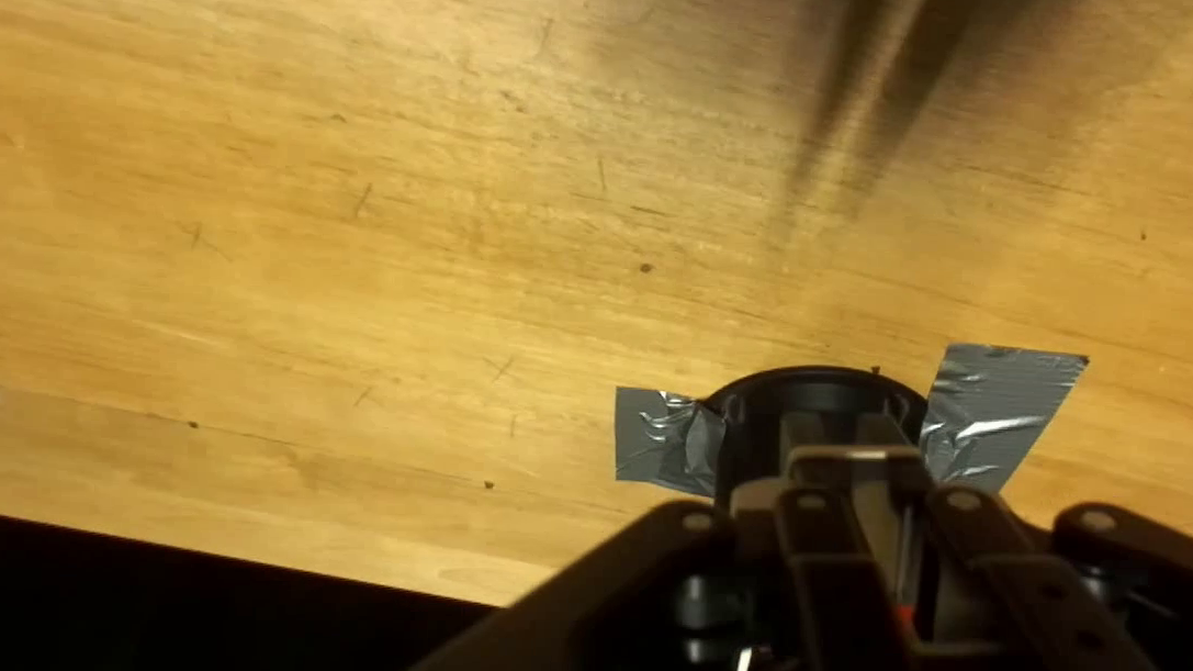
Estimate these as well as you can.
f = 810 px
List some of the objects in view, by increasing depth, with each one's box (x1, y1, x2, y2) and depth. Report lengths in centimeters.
1. black round container: [704, 366, 926, 508]; 30.3 cm
2. silver duct tape strip: [919, 344, 1089, 492]; 30.6 cm
3. silver duct tape strip: [615, 388, 725, 497]; 33.7 cm

